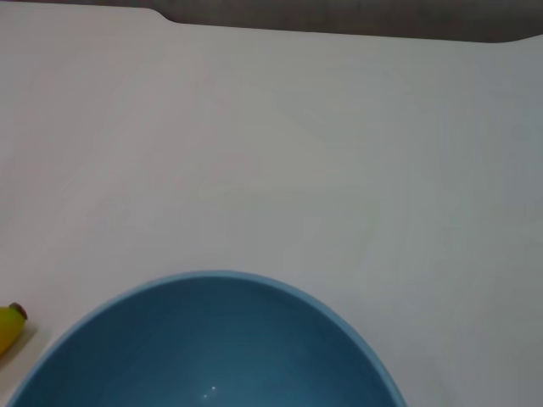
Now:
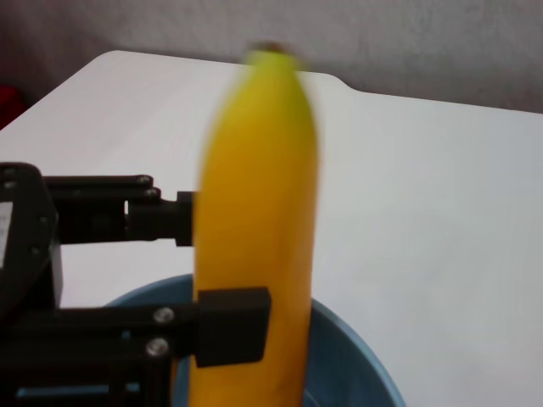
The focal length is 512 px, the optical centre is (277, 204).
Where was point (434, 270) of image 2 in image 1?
[225, 176]
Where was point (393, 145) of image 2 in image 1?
[202, 71]
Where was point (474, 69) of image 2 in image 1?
out of view
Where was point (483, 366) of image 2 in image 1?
[255, 250]
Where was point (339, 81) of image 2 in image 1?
[159, 14]
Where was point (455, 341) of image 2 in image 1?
[234, 233]
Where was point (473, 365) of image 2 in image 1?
[246, 251]
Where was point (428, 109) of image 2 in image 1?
[238, 37]
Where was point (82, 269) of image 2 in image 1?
out of view
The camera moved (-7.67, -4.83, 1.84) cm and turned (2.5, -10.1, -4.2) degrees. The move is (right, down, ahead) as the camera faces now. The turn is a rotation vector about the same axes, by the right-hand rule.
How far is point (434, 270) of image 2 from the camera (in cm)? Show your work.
Same point in image 1: (225, 176)
Lens distortion: small
With the camera's turn undone = (225, 176) rotated by (-2.5, 10.1, 4.2) degrees = (317, 198)
Parallax in x = 317 - 434 = -117 px
Pixels from centre = 317 - 277 = 40 px
Depth = (focal length * move right - pixels from centre * move ahead) / parallax = (512 * (-7.67) - 40 * 1.84) / (-117) = (-3927.04 - 73.6) / (-117) = -4000.64 / (-117) = 34.2 cm
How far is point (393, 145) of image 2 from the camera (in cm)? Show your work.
Same point in image 1: (202, 71)
Lens distortion: small
With the camera's turn undone = (202, 71) rotated by (-2.5, 10.1, 4.2) degrees = (302, 94)
Parallax in x = 302 - 393 = -91 px
Pixels from centre = 302 - 277 = 25 px
Depth = (focal length * move right - pixels from centre * move ahead) / parallax = (512 * (-7.67) - 25 * 1.84) / (-91) = (-3927.04 - 46) / (-91) = -3973.04 / (-91) = 43.7 cm
